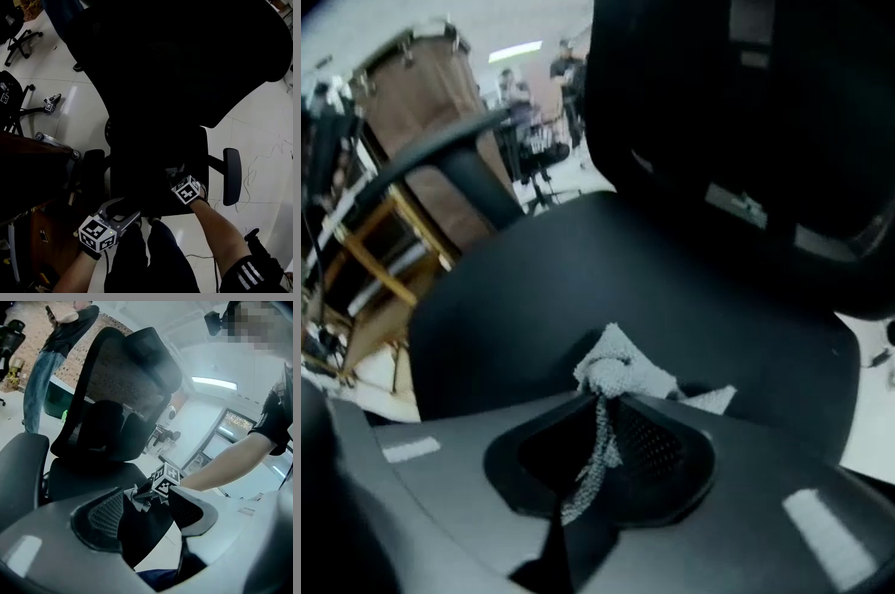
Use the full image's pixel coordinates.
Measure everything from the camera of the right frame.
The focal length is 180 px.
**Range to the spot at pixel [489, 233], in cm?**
61.7

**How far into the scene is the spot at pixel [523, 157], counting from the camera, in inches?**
33.6

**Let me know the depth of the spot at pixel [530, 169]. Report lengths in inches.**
36.4

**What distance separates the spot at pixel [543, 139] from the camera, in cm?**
84.1

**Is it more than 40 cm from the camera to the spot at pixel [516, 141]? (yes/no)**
yes

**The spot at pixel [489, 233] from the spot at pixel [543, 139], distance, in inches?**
28.1

